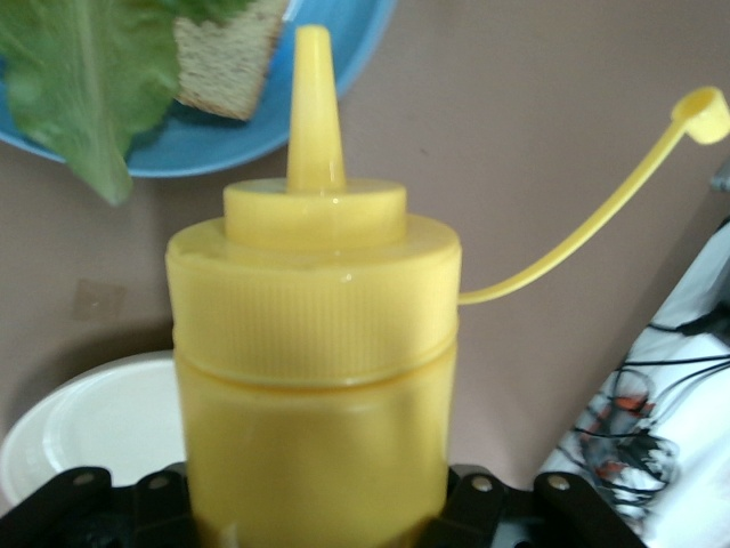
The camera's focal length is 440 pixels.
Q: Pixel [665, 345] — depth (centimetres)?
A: Pixel [665, 345] appears at a camera distance of 46.4 centimetres.
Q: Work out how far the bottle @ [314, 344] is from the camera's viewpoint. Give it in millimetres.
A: Measured from the camera, the bottle @ [314, 344] is 64 millimetres away.
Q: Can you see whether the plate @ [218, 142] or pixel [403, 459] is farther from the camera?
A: As for the plate @ [218, 142] and pixel [403, 459], the farther away is the plate @ [218, 142].
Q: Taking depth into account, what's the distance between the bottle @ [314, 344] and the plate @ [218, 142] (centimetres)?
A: The plate @ [218, 142] lies at a distance from the bottle @ [314, 344] of about 16.6 centimetres.
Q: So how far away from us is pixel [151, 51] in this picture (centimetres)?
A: Relative to the camera, pixel [151, 51] sits at a depth of 16.8 centimetres.
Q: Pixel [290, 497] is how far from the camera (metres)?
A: Pixel [290, 497] lies at roughly 0.074 metres from the camera.
